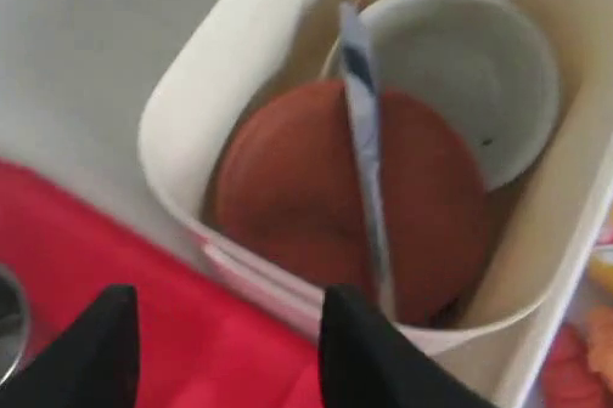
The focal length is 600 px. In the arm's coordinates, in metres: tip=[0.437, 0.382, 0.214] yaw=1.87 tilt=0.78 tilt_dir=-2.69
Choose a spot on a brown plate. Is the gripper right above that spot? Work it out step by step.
Brown plate: pixel (326, 198)
Where the gripper would land: (283, 391)
Gap right in the image: about 0.029 m
Gap up in the image: about 0.103 m
Image right, in the arm's axes = (cos(yaw), sin(yaw)) = (cos(1.87), sin(1.87)) = (-0.295, 0.956)
Image up, in the arm's axes = (-sin(yaw), cos(yaw)) = (-0.956, -0.295)
Move = gap right * image right + gap up * image up = 0.029 * (-0.295, 0.956) + 0.103 * (-0.956, -0.295) = (-0.107, -0.003) m
New position = tip + move = (0.437, 0.382) + (-0.107, -0.003) = (0.330, 0.379) m
Distance to move = sqrt((-0.107)^2 + (-0.003)^2) = 0.107 m
Lined up (within 0.02 m)? 0.107 >= 0.02, so no
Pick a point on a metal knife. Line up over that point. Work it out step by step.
Metal knife: pixel (367, 149)
Where the gripper would land: (283, 391)
Gap right in the image: about 0.051 m
Gap up in the image: about 0.122 m
Image right, in the arm's axes = (cos(yaw), sin(yaw)) = (cos(1.87), sin(1.87)) = (-0.295, 0.956)
Image up, in the arm's axes = (-sin(yaw), cos(yaw)) = (-0.956, -0.295)
Move = gap right * image right + gap up * image up = 0.051 * (-0.295, 0.956) + 0.122 * (-0.956, -0.295) = (-0.132, 0.013) m
New position = tip + move = (0.437, 0.382) + (-0.132, 0.013) = (0.305, 0.395) m
Distance to move = sqrt((-0.132)^2 + 0.013^2) = 0.133 m
Already lined up (within 0.02 m)? 0.133 >= 0.02, so no
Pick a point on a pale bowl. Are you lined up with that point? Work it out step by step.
Pale bowl: pixel (474, 75)
Where the gripper would land: (283, 391)
Gap right in the image: about 0.123 m
Gap up in the image: about 0.182 m
Image right, in the arm's axes = (cos(yaw), sin(yaw)) = (cos(1.87), sin(1.87)) = (-0.295, 0.956)
Image up, in the arm's axes = (-sin(yaw), cos(yaw)) = (-0.956, -0.295)
Move = gap right * image right + gap up * image up = 0.123 * (-0.295, 0.956) + 0.182 * (-0.956, -0.295) = (-0.210, 0.064) m
New position = tip + move = (0.437, 0.382) + (-0.210, 0.064) = (0.227, 0.446) m
Distance to move = sqrt((-0.210)^2 + 0.064^2) = 0.220 m
Lined up (within 0.02 m)? 0.220 >= 0.02, so no
